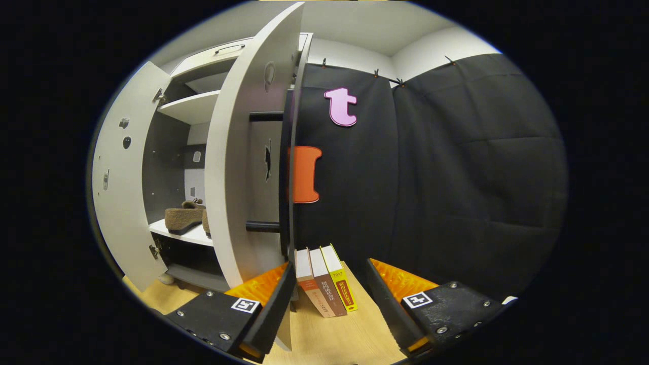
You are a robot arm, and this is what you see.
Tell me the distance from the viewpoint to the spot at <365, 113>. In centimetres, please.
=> 87.8 centimetres
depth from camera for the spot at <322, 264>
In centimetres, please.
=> 42.9 centimetres
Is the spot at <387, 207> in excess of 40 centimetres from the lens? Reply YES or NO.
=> YES
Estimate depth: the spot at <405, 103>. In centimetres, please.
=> 83.8 centimetres
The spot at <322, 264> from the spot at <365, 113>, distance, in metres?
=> 0.932 metres
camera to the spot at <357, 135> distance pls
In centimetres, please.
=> 87.4 centimetres
